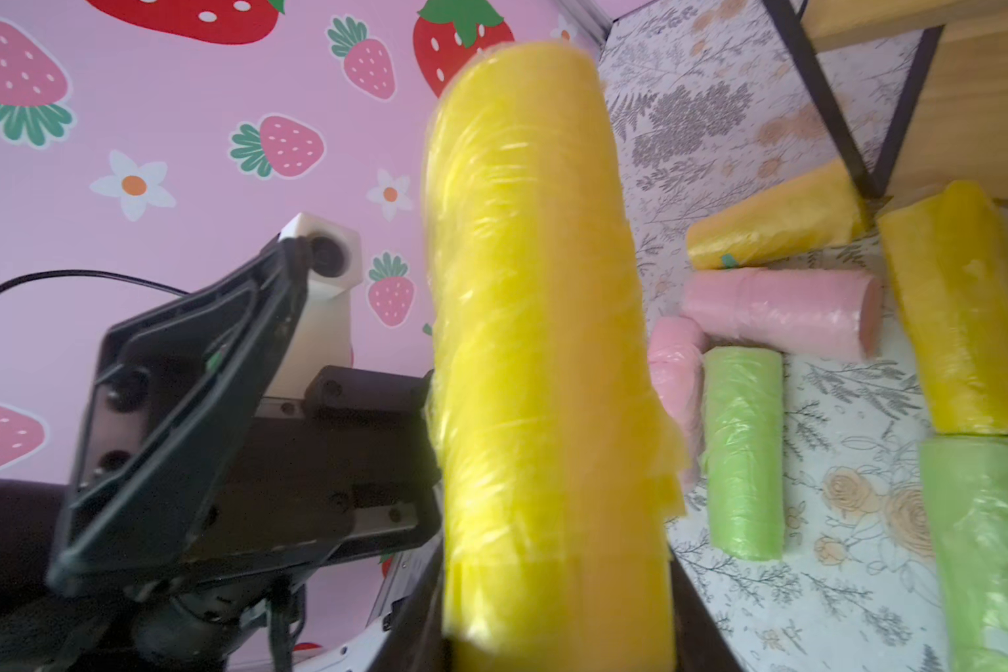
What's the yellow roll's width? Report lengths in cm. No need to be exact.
6 cm
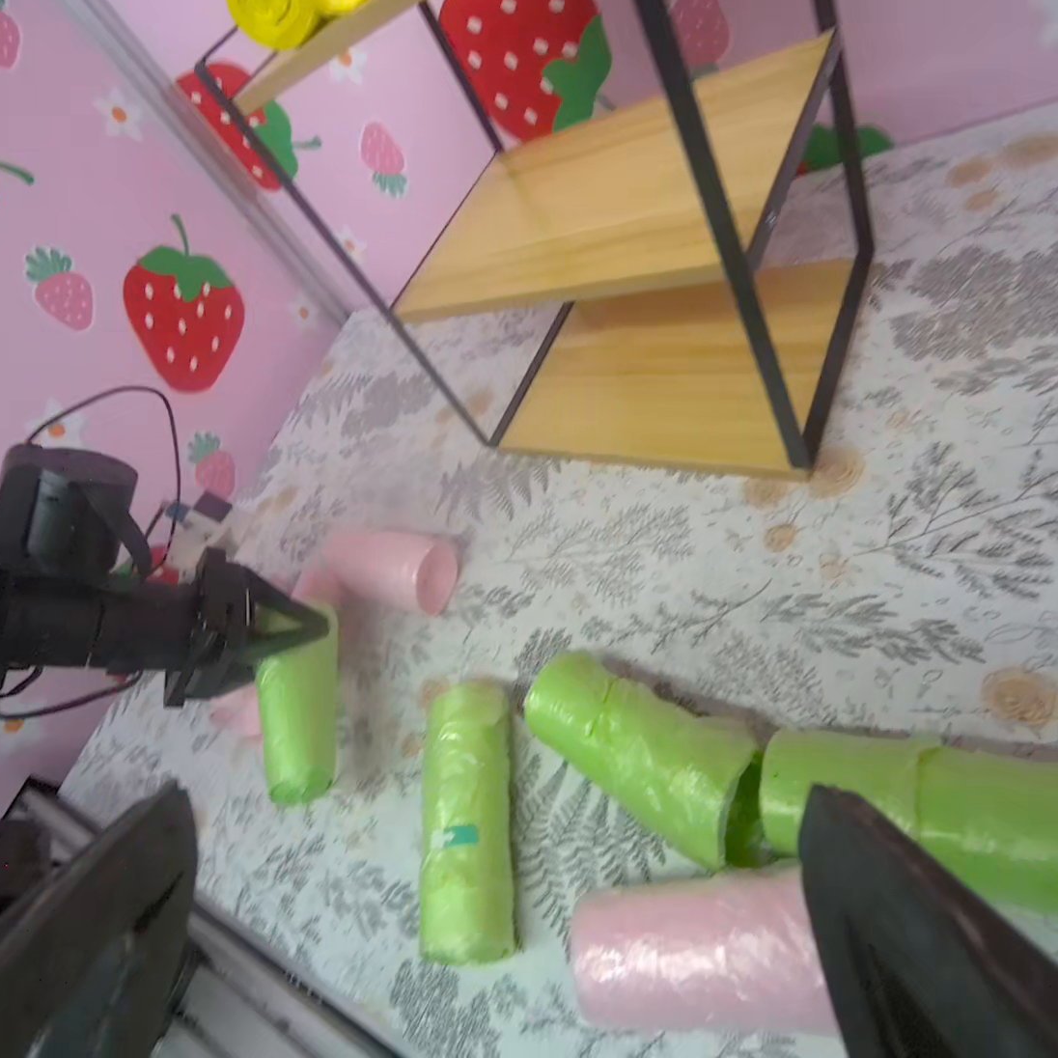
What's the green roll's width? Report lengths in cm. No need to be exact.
6 cm
